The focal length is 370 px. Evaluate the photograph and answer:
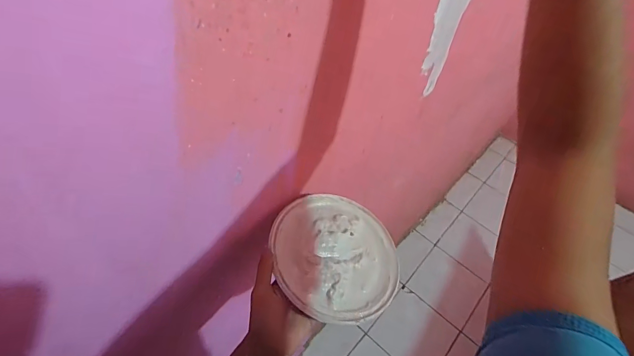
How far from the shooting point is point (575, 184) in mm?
268

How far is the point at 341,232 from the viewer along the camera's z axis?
50.5 centimetres

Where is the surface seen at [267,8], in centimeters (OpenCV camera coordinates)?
(-3.7, -12.9, 28.5)

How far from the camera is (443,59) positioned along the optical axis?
67.8 centimetres

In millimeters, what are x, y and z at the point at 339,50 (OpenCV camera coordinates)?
(24, -136, 399)

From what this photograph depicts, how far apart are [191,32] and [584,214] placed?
0.297 meters

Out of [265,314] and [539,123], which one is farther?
[265,314]

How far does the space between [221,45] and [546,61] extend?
0.235 metres

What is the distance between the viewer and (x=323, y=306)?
1.457 feet

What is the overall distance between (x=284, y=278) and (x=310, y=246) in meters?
0.057

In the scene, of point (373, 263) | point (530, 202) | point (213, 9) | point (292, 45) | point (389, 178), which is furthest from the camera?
point (389, 178)

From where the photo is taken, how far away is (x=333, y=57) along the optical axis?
398 millimetres

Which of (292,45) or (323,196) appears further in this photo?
(323,196)

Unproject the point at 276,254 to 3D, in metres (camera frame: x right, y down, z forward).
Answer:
(-0.050, 0.095, 0.460)

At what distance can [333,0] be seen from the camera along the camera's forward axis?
1.128ft

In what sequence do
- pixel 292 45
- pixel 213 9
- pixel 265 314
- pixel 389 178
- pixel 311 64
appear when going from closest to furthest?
pixel 213 9 < pixel 292 45 < pixel 311 64 < pixel 265 314 < pixel 389 178

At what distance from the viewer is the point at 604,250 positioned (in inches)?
10.06

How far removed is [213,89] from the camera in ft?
0.959

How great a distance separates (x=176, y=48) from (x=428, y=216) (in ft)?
6.240

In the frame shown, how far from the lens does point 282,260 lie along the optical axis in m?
0.458

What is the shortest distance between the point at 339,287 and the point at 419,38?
1.247 ft

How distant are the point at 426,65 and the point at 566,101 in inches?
15.94

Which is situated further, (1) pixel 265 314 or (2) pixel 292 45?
(1) pixel 265 314
